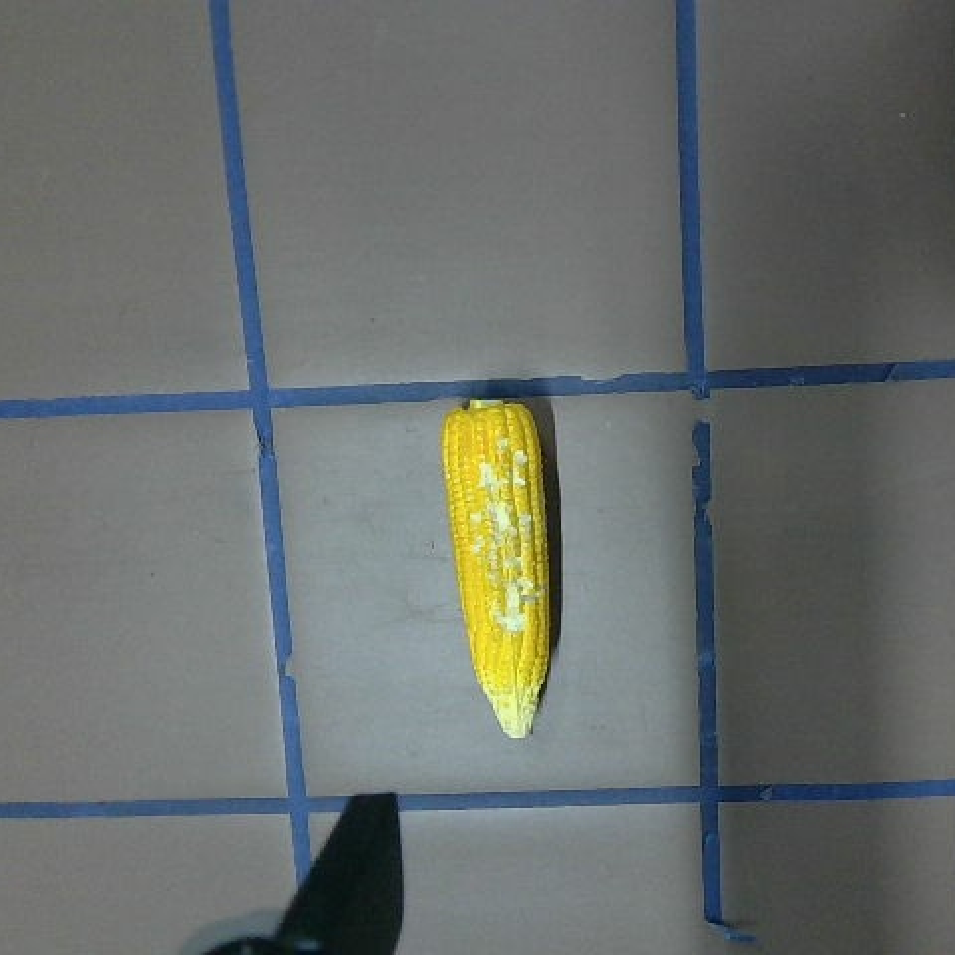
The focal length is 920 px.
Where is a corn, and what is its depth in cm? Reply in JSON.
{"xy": [492, 468], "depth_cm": 45.4}
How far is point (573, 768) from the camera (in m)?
0.529
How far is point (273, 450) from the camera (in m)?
0.504
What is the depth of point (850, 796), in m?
0.527
